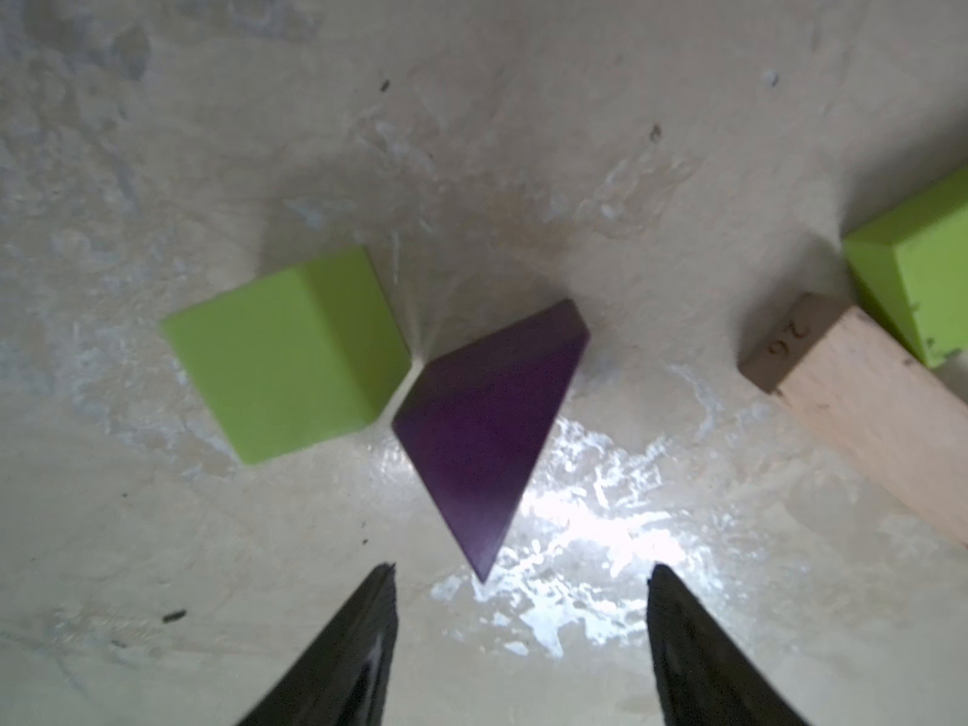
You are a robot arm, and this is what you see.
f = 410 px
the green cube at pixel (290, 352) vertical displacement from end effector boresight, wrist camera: up 2.2 in
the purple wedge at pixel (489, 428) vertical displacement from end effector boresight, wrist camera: up 1.6 in
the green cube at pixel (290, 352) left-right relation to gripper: left
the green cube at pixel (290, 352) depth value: 2.8 in
